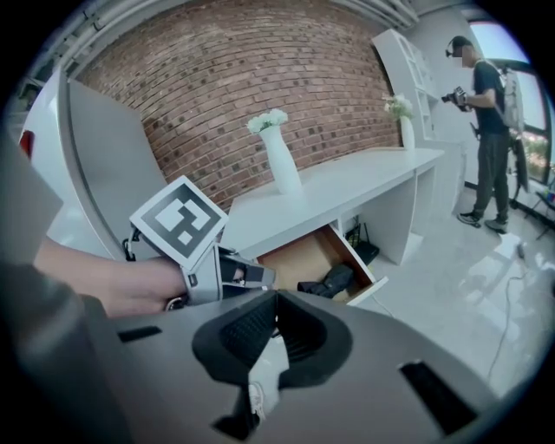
**Which one is less deep in the scene, the spot at pixel <306, 306> or the spot @ <330, 281>?**
The spot at pixel <306, 306>.

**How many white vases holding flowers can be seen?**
There are two white vases holding flowers.

**Give the depth of the drawer @ <300, 261> relative to the camera. Roughly is fine. Spell it out.**
Forty-eight centimetres.

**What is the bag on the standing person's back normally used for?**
A backpack is normally used for carrying belongings on the back.

**Given the spot at pixel <220, 223> and the spot at pixel <316, 179>, return the one closer to the camera.**
The spot at pixel <220, 223>.

**between the spot at pixel <268, 302> and the spot at pixel <223, 310> which is further from camera**
The spot at pixel <268, 302>.

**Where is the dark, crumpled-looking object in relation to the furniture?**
The dark object is inside the open drawer.

